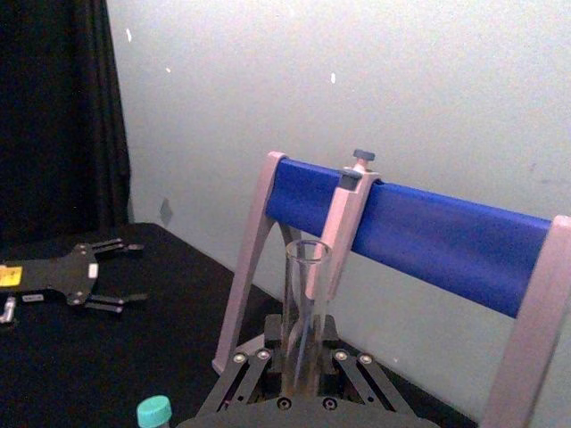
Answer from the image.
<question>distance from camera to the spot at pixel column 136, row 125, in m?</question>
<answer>0.882</answer>
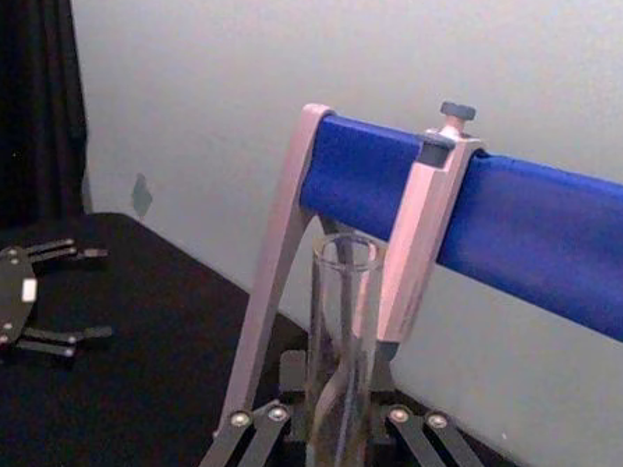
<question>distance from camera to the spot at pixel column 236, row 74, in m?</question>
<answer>0.617</answer>
